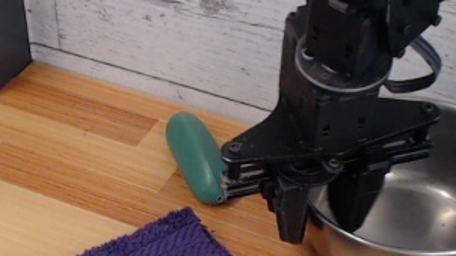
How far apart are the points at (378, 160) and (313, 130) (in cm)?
4.4
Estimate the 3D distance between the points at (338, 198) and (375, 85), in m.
0.10
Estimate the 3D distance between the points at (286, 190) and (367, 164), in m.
0.04
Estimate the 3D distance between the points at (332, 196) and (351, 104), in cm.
9.1
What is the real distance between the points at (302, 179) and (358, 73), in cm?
6.9
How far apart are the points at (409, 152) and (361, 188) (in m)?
0.03
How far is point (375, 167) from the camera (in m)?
0.42
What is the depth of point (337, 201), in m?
0.47
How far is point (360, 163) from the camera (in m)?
0.42
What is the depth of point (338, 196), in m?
0.46
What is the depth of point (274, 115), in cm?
41.8
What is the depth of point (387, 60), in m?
0.37
